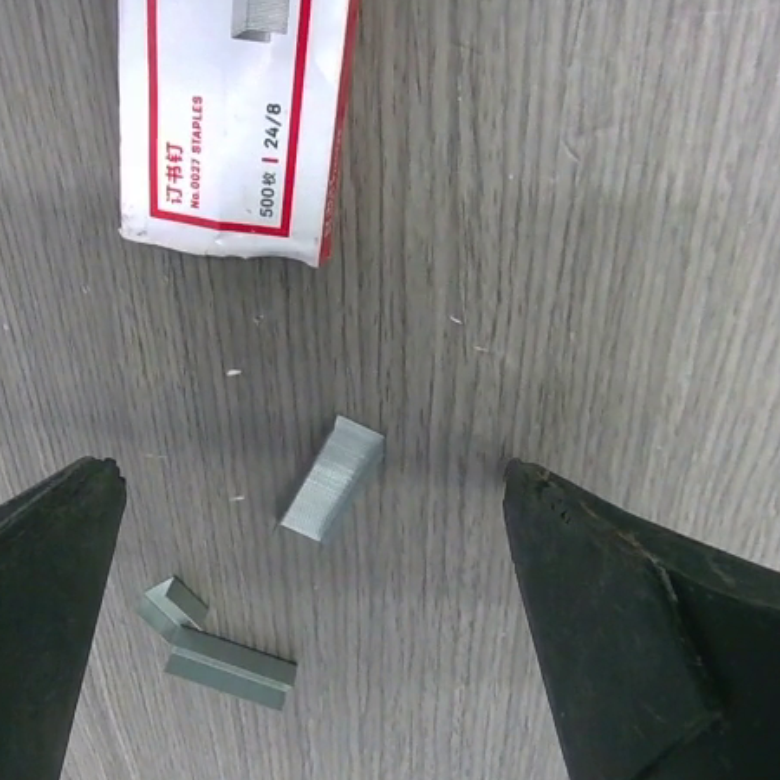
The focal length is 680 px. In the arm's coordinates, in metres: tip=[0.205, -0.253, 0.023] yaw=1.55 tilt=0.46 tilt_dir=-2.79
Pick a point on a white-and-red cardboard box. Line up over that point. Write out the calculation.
White-and-red cardboard box: pixel (229, 120)
Spot straight below the gripper: (317, 454)
Error right in the picture ≈ -0.013 m
Error up in the picture ≈ 0.073 m
Picture right, in the arm's axes = (cos(yaw), sin(yaw)) = (cos(1.55), sin(1.55)) = (0.021, 1.000)
Picture up, in the arm's axes = (-sin(yaw), cos(yaw)) = (-1.000, 0.021)
Move = error right × picture right + error up × picture up = -0.013 × (0.021, 1.000) + 0.073 × (-1.000, 0.021) = (-0.073, -0.011) m
New position = tip + move = (0.205, -0.253) + (-0.073, -0.011) = (0.132, -0.264) m
Length of the move = √((-0.073)² + (-0.011)²) = 0.074 m
Lined up already (within 0.02 m)? 0.074 ≥ 0.02, so no
